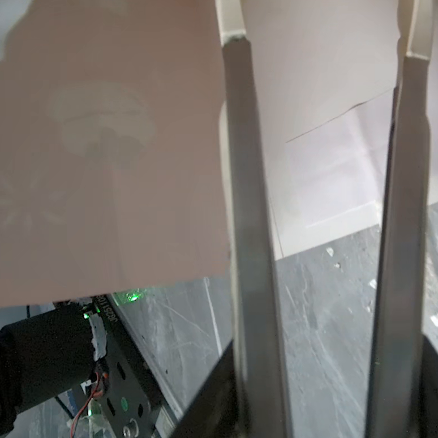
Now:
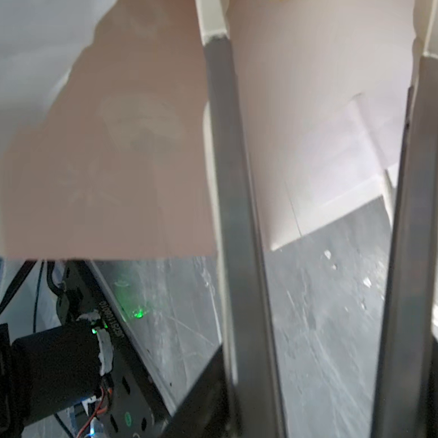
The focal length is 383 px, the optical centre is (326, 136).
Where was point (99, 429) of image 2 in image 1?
[97, 411]
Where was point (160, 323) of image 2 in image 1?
[154, 310]
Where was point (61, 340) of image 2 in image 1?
[52, 327]
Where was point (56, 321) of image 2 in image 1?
[48, 306]
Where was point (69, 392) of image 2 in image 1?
[63, 379]
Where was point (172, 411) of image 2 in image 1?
on the gripper
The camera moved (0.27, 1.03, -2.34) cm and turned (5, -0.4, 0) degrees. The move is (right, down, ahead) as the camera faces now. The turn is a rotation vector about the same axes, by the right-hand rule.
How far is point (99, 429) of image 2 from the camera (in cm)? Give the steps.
Same point in image 1: (97, 411)
Lens distortion: small, but non-square pixels can throw off triangulation
Depth by eye: about 35.0 cm
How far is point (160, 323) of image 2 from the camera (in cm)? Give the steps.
Same point in image 1: (154, 310)
Lens distortion: small, but non-square pixels can throw off triangulation
Depth by eye: about 31.2 cm
